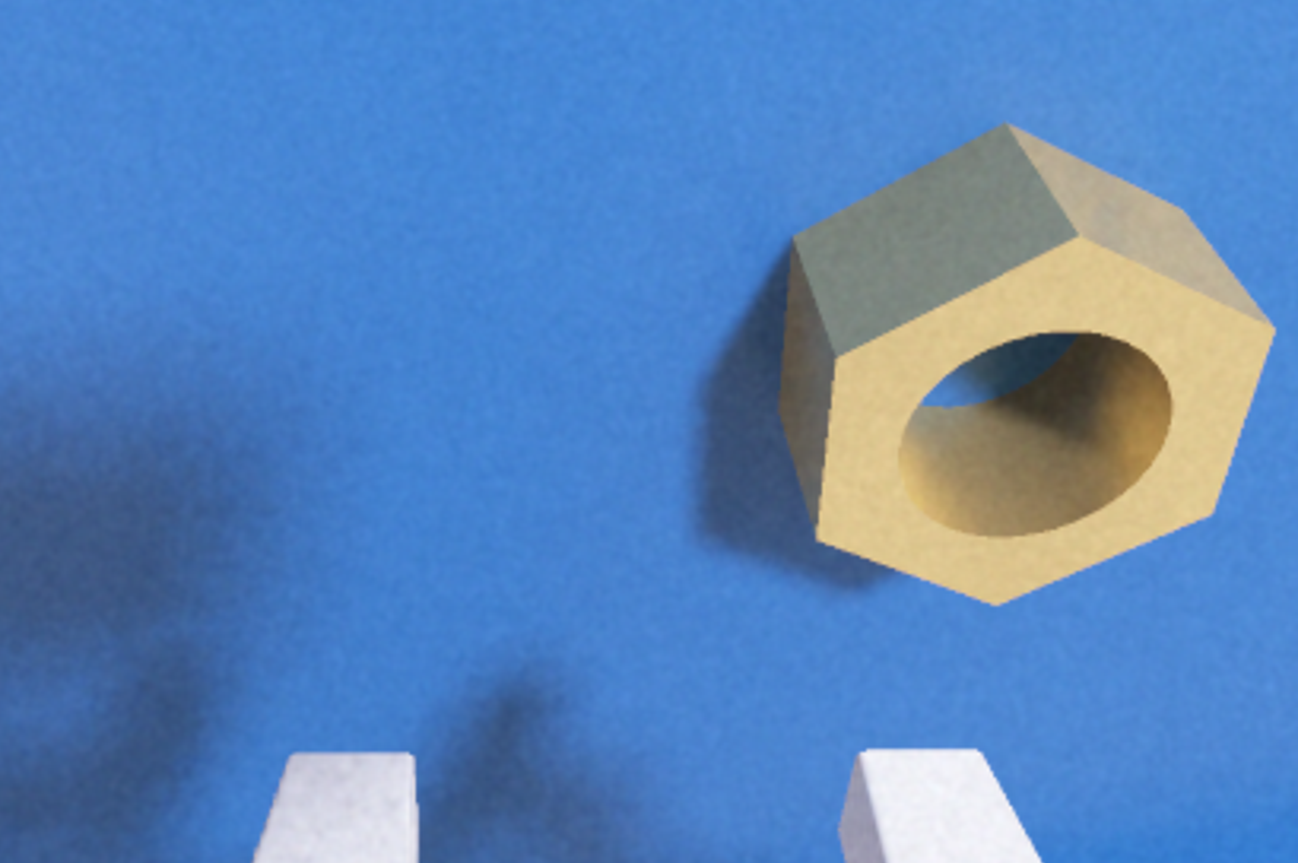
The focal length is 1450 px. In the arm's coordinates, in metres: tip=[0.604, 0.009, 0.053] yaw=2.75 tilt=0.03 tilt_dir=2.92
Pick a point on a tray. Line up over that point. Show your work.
Tray: at (423, 306)
Spot straight below the gripper: (571, 318)
Error right in the picture ≈ -0.016 m
Error up in the picture ≈ 0.001 m
Picture right, in the arm's axes = (cos(yaw), sin(yaw)) = (cos(2.75), sin(2.75)) = (-0.924, 0.382)
Picture up, in the arm's axes = (-sin(yaw), cos(yaw)) = (-0.382, -0.924)
Move = error right × picture right + error up × picture up = -0.016 × (-0.924, 0.382) + 0.001 × (-0.382, -0.924) = (0.014, -0.007) m
Target = tip + move = (0.604, 0.009) + (0.014, -0.007) = (0.618, 0.002) m
Distance to move = √(0.014² + (-0.007)²) = 0.016 m
Lined up before moving (within 0.02 m)? 0.016 < 0.02, so yes
